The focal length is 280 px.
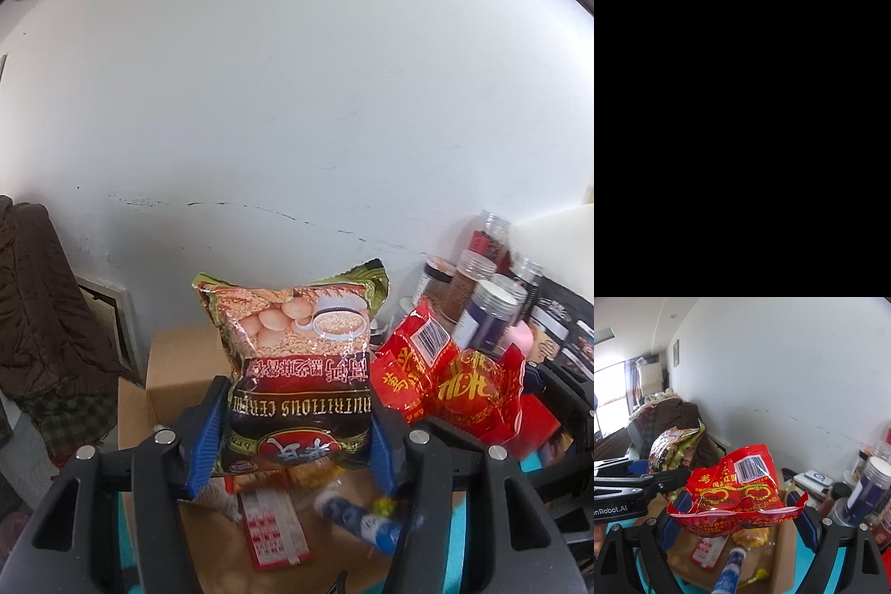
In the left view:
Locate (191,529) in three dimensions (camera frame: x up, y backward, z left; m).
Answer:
(-0.226, -0.188, 0.102)

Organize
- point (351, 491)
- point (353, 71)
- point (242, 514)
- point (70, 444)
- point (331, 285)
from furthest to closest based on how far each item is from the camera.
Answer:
point (70, 444), point (353, 71), point (351, 491), point (242, 514), point (331, 285)

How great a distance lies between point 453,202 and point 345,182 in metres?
0.190

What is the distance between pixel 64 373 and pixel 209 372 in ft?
1.705

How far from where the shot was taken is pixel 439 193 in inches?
16.04

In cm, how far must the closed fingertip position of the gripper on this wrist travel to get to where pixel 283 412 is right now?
4.5

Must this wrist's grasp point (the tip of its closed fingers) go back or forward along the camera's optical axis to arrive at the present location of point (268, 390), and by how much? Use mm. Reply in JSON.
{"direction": "back", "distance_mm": 44}

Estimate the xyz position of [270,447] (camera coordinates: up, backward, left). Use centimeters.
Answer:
(-5.0, -8.4, 0.9)

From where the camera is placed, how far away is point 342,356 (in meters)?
0.091

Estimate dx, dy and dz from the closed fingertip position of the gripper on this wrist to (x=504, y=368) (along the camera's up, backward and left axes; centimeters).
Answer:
(-0.1, -0.4, -13.0)

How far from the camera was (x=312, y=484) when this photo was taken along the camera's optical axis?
0.250 m

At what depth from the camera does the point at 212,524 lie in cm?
20.1

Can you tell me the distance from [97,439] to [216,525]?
0.494 metres

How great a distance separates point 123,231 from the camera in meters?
0.601

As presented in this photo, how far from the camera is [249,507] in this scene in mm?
220

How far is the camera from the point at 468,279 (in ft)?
1.114

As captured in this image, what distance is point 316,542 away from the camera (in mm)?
201

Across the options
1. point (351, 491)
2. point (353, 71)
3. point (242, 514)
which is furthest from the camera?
point (353, 71)

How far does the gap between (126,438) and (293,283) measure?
1.402 feet

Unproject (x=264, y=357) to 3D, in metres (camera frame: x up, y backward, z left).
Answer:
(-0.019, -0.088, 0.010)

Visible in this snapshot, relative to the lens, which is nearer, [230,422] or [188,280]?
[230,422]

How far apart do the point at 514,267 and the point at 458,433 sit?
38.3 cm

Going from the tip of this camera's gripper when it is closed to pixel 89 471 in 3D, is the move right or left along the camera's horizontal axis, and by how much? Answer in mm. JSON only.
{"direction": "left", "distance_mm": 53}

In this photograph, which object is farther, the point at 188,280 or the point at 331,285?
the point at 188,280

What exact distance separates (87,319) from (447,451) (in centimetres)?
79.4

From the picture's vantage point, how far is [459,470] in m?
0.061

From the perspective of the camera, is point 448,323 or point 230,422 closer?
point 230,422
